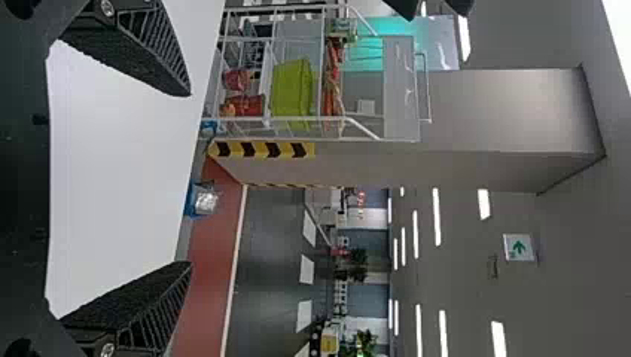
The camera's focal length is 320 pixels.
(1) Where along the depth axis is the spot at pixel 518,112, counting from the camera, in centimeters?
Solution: 222.0 centimeters
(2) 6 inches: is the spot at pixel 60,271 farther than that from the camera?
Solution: yes
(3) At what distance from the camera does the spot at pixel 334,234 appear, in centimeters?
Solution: 1097.6 centimeters
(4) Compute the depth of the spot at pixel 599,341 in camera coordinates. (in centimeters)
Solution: 211.9 centimeters
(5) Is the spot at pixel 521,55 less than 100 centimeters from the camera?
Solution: no
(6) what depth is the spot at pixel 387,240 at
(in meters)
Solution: 11.334 meters
